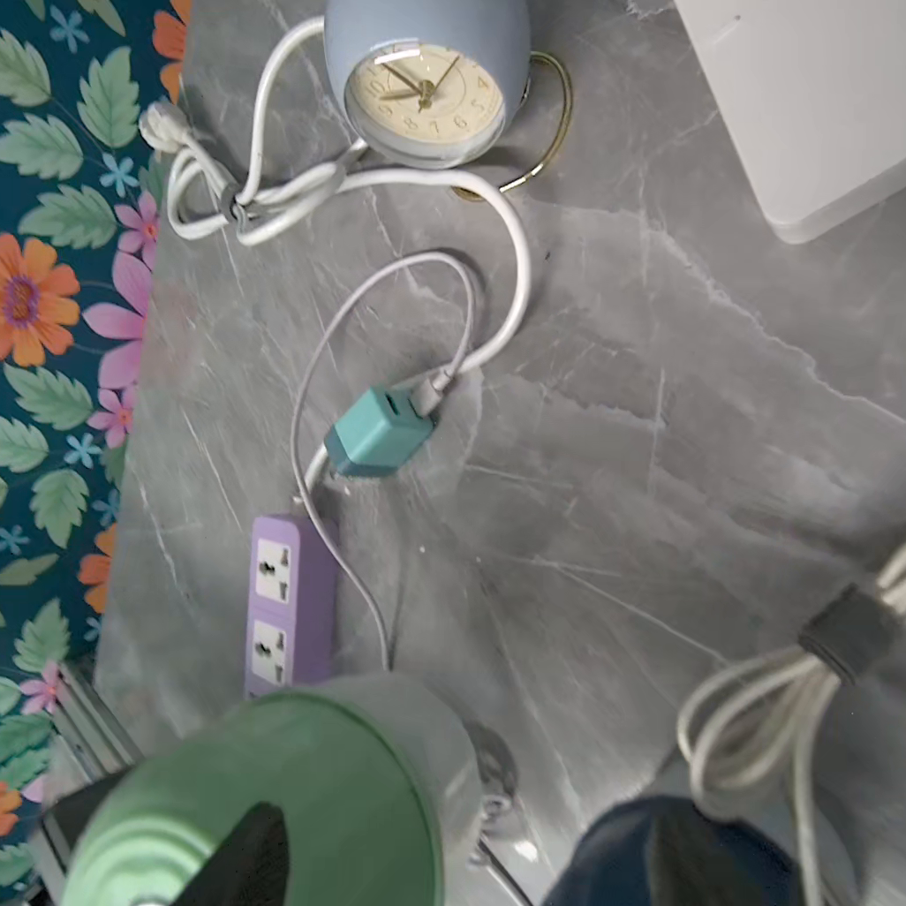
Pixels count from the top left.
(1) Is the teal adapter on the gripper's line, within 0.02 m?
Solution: No.
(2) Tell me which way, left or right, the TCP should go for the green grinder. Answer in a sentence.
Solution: To reach the green grinder, the hand has to go left.
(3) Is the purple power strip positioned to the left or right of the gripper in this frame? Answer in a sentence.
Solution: Relative to my fingers, the purple power strip is on my left.
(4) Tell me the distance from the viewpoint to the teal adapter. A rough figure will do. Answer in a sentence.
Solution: Measured from the camera, the teal adapter is 0.31 m away.
